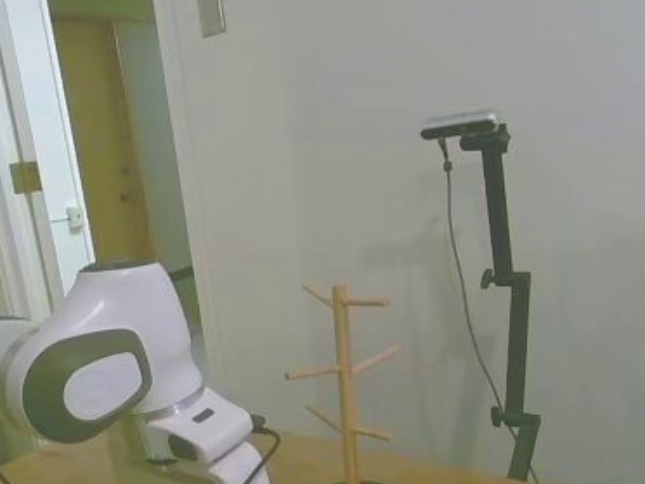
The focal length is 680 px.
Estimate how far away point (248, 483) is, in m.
0.59
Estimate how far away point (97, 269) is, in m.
0.57
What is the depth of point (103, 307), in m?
0.56
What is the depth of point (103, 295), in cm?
55.8
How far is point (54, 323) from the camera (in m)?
0.55
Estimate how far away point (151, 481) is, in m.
0.68
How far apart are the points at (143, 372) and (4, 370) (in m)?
0.11
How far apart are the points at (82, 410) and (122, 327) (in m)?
0.08
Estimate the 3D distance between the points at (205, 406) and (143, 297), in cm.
11.7
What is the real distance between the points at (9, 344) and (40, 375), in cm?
6.6
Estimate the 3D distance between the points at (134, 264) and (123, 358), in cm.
8.3
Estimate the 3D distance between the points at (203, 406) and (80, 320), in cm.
14.0
